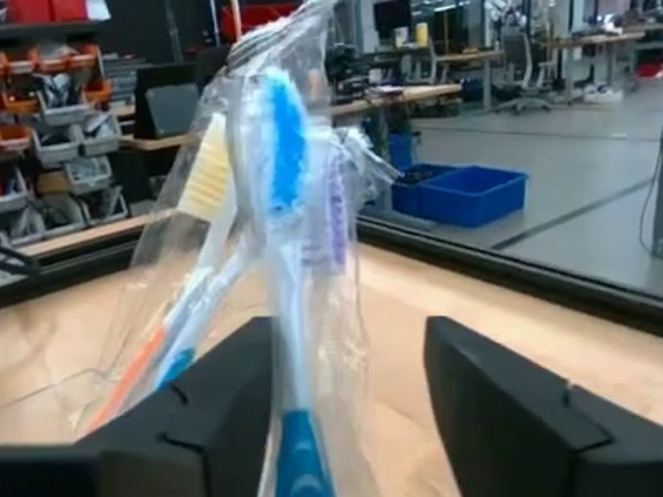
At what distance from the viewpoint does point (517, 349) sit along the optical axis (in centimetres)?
33.3

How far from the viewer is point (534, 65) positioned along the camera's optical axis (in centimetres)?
510.5

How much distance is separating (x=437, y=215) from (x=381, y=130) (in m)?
0.575

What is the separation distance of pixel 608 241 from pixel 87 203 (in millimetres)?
2354

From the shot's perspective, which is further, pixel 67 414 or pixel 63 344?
pixel 63 344

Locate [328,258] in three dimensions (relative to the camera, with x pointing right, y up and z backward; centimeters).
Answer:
(-0.1, -0.2, -10.9)

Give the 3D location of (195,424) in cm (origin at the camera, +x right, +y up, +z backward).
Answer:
(-1.6, -2.1, -6.2)

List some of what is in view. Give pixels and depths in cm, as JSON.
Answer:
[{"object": "wrapped blue toothbrush", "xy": [293, 276], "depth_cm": 10.6}]

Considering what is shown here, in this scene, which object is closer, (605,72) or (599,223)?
(599,223)

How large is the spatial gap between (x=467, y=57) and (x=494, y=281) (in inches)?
195.24

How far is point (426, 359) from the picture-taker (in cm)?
10.8

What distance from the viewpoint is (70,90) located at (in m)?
1.832

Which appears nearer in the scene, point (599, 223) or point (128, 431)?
point (128, 431)

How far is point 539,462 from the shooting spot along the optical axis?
6.7cm

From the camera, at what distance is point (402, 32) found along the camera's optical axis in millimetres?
4657

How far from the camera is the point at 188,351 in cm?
11.7

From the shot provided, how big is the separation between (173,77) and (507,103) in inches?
160.42

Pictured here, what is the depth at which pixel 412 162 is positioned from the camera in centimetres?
380.3
